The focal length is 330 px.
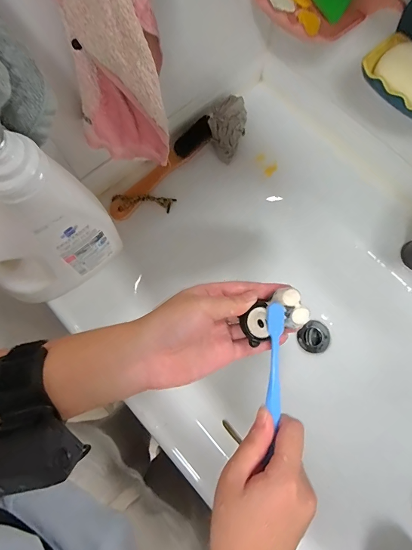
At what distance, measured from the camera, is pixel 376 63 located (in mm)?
358

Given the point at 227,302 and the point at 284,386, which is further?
the point at 284,386

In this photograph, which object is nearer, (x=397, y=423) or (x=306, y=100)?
(x=306, y=100)

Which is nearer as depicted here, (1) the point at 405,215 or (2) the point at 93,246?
(2) the point at 93,246

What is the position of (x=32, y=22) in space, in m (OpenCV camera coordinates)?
(-0.154, -0.225, 0.295)

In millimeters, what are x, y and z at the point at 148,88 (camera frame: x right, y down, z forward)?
(-55, -178, 315)

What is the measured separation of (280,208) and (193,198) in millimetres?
146

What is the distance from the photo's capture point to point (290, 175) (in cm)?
53.8

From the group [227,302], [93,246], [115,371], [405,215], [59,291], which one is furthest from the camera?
[405,215]

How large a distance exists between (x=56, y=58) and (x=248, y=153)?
303 mm

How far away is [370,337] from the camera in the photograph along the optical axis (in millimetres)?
588

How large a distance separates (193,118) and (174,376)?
1.417 ft

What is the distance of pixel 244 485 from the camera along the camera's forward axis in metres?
0.232

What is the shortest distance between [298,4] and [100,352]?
468mm

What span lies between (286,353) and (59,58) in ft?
1.812

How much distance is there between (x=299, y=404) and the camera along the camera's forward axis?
0.609 meters

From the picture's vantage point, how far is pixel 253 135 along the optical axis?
21.25 inches

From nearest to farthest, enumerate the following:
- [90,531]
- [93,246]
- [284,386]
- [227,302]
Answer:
[227,302], [90,531], [93,246], [284,386]

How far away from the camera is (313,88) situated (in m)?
0.481

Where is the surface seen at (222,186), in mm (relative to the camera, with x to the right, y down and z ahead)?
(27, -145, 544)

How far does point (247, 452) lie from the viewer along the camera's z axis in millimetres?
247

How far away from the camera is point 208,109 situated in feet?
1.783

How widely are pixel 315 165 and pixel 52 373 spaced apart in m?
0.471
